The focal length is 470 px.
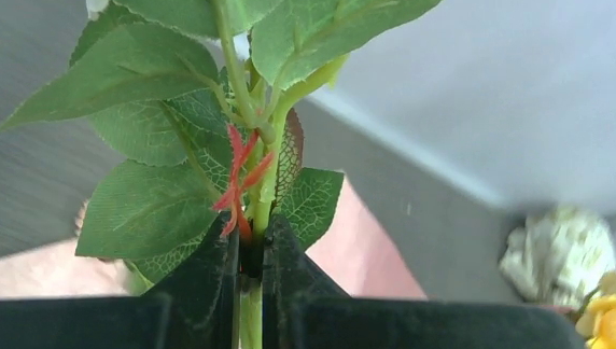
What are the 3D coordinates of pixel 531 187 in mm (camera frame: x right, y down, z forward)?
(424, 25, 939)

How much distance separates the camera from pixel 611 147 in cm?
81.8

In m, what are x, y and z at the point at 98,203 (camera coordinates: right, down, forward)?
(-0.065, 0.009, 0.138)

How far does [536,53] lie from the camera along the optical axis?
2.259 feet

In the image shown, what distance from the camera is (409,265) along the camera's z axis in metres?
0.778

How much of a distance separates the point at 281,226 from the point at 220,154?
2.9 centimetres

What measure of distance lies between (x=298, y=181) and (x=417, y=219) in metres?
0.705

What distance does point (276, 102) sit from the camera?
0.107 meters

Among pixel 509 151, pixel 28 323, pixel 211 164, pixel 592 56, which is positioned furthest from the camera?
pixel 509 151

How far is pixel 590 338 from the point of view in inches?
16.46

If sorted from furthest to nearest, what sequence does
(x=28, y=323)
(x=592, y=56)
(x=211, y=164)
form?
1. (x=592, y=56)
2. (x=211, y=164)
3. (x=28, y=323)

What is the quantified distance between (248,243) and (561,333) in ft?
0.294

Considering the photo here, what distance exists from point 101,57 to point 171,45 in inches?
0.60

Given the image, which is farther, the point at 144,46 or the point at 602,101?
the point at 602,101

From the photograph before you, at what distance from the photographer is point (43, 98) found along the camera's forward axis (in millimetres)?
91

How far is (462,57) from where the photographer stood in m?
0.711

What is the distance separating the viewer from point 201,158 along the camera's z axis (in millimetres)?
137

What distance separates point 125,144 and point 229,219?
0.042m

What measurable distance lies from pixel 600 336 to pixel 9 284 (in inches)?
21.43

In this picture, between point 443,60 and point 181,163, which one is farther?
point 443,60

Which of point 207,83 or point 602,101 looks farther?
point 602,101

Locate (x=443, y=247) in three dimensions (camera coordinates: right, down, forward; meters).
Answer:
(0.233, 0.127, 0.844)

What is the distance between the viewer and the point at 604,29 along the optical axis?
645 millimetres
